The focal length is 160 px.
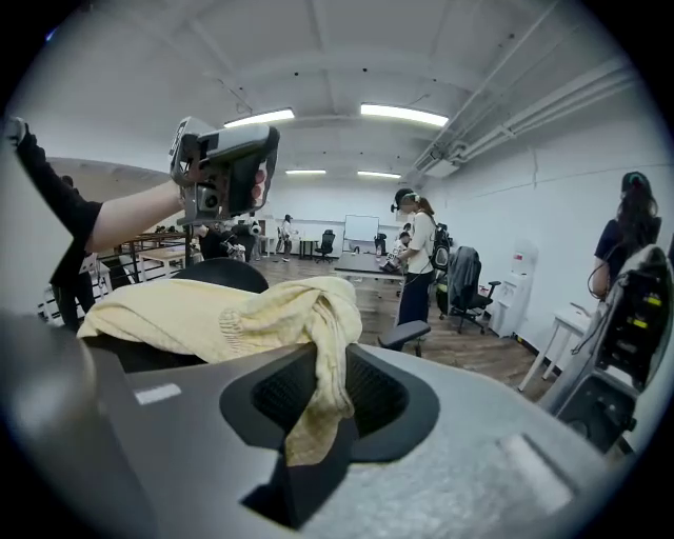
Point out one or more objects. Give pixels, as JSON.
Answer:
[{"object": "cloth", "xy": [212, 317]}]

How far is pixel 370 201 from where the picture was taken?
196.24 inches

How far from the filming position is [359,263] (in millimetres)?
1900

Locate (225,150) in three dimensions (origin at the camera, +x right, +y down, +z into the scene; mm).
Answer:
(-118, -128, 132)

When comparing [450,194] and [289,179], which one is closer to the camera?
[450,194]

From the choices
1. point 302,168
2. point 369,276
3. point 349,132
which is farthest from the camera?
point 302,168

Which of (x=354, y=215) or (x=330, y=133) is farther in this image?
(x=354, y=215)

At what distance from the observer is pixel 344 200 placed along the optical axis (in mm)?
5036

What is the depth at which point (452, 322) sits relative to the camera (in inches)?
76.26

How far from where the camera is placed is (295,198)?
5125 millimetres

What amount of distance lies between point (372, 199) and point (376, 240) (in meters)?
1.919

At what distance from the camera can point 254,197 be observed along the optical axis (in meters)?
0.191

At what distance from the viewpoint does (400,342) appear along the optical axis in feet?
1.804

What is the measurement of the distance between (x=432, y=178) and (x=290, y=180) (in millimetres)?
4695

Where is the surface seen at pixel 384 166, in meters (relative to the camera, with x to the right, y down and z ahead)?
(1.596, -3.070, 4.337)

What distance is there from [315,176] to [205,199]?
5.799m

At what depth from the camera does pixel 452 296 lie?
1.724 m

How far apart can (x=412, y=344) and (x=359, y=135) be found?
13.765 ft
